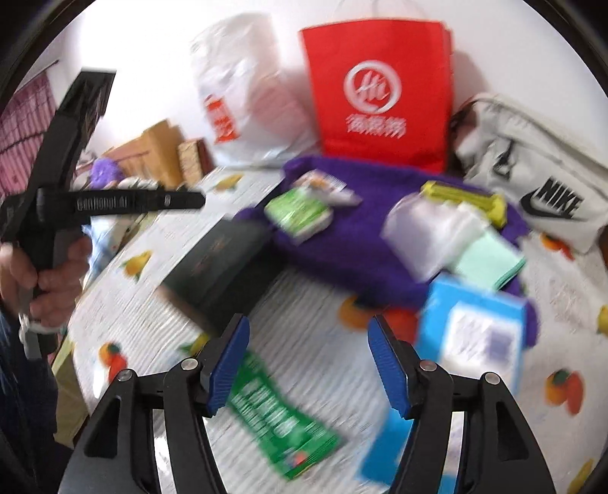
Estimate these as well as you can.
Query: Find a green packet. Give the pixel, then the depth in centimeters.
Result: (281,422), 15.6 cm
